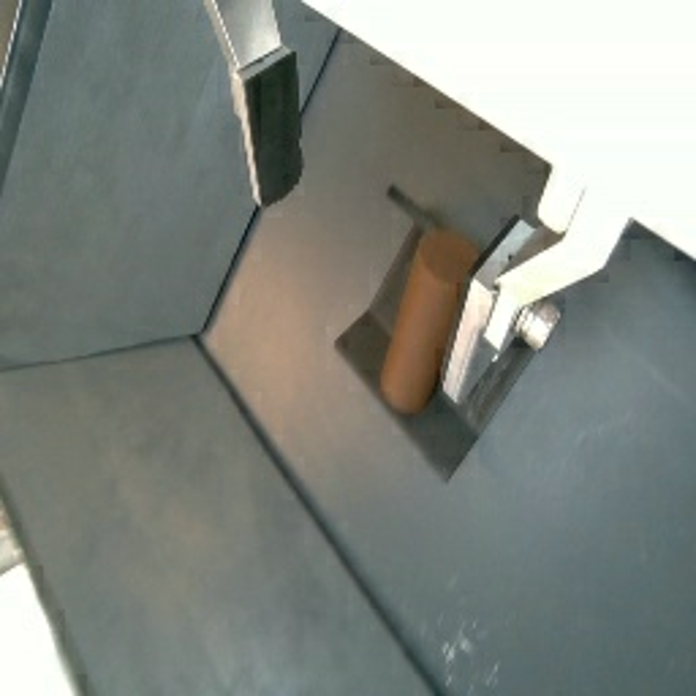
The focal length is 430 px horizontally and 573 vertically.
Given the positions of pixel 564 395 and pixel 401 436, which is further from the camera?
pixel 401 436

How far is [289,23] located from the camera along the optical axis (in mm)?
367

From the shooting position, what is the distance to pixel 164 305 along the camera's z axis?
0.443 meters

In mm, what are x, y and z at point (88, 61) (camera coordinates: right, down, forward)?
(-213, -182, 355)

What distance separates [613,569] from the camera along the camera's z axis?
291 mm

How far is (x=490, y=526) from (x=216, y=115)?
35.4cm

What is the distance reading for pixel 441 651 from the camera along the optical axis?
349mm

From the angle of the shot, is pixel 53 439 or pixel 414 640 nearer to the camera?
pixel 414 640

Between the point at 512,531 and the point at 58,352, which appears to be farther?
the point at 58,352

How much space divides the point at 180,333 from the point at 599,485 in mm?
398

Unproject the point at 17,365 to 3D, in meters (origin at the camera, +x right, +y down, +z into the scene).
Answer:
(-0.339, 0.014, 0.442)

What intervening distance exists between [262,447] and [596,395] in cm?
29.0

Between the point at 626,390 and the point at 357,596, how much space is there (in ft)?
0.800

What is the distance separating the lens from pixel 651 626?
0.281m

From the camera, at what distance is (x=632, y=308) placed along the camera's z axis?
28.2 centimetres

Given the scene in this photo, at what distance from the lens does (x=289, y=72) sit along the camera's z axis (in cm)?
14.2

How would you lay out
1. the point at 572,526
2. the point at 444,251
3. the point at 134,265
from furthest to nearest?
the point at 134,265 > the point at 572,526 > the point at 444,251

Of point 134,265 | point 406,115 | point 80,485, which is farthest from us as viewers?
point 134,265

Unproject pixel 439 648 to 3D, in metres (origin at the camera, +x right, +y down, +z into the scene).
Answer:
(0.082, 0.188, 0.350)

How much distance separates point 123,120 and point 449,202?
29.1cm

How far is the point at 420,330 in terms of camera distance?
0.272 metres

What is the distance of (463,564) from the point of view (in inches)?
13.36

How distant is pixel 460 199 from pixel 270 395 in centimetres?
22.6
